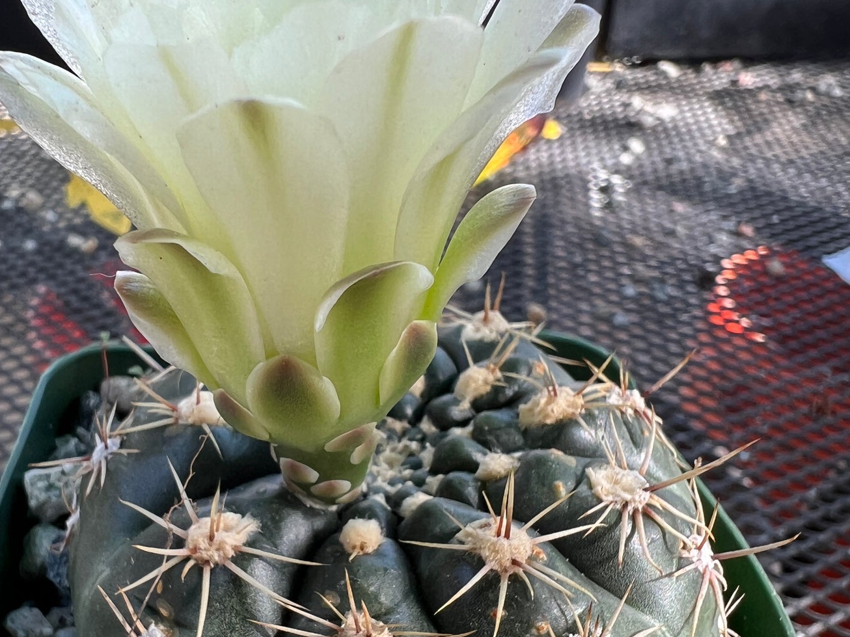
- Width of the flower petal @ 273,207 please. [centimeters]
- ~1.1 cm
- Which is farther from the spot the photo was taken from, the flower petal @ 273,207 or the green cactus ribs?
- the green cactus ribs
